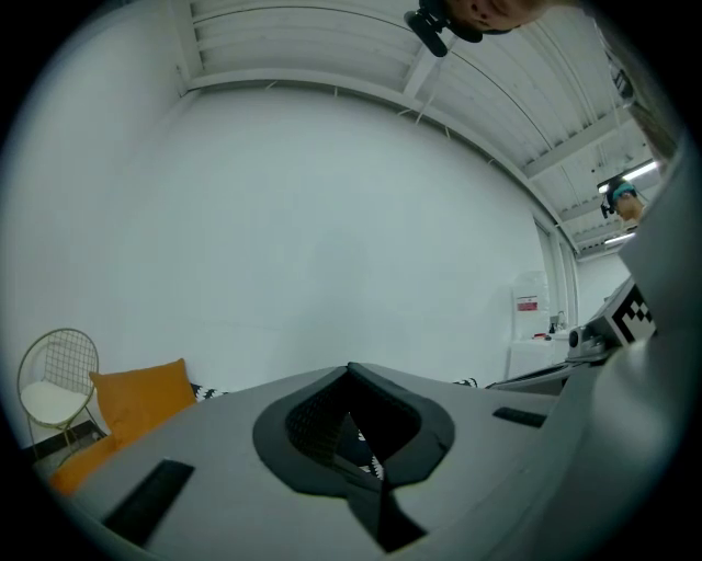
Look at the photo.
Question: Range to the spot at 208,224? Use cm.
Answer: 58.7cm

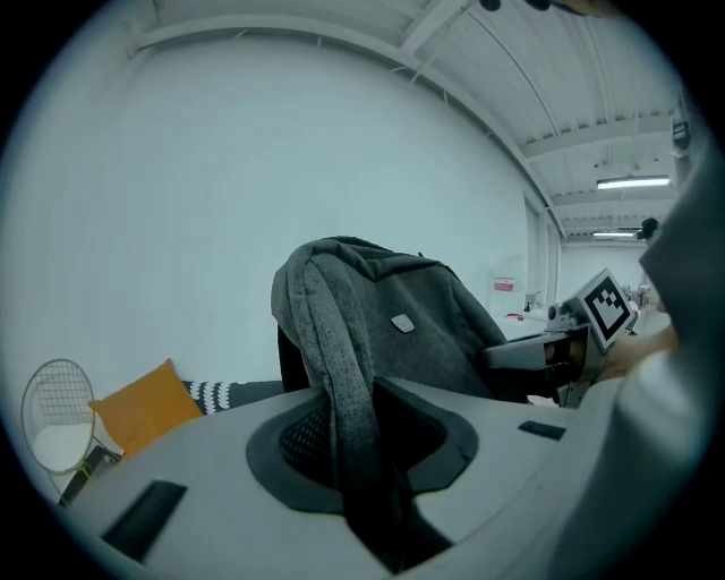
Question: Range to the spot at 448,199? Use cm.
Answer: 97.1cm

